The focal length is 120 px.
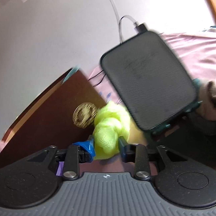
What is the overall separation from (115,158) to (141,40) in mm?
146

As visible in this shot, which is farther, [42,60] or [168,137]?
[42,60]

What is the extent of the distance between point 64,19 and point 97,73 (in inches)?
14.54

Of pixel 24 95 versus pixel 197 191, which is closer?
pixel 197 191

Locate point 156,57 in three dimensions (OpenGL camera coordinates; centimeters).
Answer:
(4.6, 4.7, -10.2)

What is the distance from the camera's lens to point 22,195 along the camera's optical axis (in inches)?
1.31

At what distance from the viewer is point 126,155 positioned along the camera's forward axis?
9.2 centimetres

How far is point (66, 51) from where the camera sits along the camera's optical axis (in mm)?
599

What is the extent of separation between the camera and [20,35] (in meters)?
0.476

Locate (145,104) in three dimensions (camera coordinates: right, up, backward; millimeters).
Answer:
(33, 3, -103)

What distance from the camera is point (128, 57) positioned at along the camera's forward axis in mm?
106

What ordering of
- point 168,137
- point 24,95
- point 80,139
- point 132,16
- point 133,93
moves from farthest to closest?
point 24,95 → point 132,16 → point 80,139 → point 168,137 → point 133,93

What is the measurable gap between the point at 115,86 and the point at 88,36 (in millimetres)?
617

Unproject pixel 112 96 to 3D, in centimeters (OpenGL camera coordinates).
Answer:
(1.1, 2.8, -30.1)

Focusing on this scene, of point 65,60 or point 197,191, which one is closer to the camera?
point 197,191

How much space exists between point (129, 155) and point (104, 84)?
12.81 inches

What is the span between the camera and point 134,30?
0.624 meters

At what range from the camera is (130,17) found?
1.909 ft

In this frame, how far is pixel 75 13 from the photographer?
0.512 meters

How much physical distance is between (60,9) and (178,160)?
0.767 meters

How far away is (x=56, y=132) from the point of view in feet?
0.688

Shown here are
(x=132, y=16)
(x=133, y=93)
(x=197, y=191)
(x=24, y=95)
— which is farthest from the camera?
(x=24, y=95)

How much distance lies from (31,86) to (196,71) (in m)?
0.759
